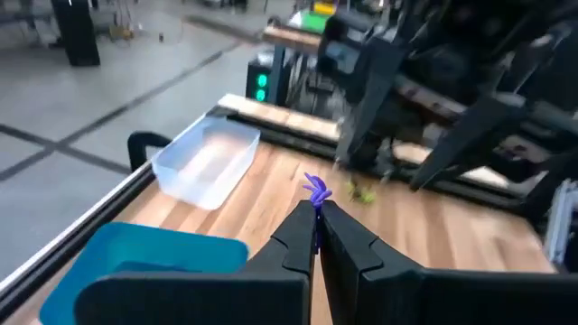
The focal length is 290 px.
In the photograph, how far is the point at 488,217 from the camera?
594 millimetres

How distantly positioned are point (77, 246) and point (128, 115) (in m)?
2.21

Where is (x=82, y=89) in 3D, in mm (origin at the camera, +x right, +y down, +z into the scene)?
(-1795, -649, 2499)

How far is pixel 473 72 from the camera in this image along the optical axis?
0.20 metres

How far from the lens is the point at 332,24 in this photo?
0.738 feet

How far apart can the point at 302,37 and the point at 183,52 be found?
8.293 ft

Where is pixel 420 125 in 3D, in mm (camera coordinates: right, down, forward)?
(100, -31, 225)

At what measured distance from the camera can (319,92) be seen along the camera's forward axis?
102.18 inches

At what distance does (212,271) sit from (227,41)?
4393 millimetres

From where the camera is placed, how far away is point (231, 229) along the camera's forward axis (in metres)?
0.47

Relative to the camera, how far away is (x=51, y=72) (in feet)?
8.65

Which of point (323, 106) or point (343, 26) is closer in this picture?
point (343, 26)

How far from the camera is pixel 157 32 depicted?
3996 millimetres

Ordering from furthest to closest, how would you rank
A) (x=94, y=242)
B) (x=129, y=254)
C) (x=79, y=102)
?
(x=79, y=102) > (x=129, y=254) > (x=94, y=242)

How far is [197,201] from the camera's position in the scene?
484mm

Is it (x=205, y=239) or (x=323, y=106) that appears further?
(x=323, y=106)

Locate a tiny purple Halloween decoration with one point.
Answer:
(315, 190)

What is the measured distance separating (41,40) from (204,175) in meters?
3.85
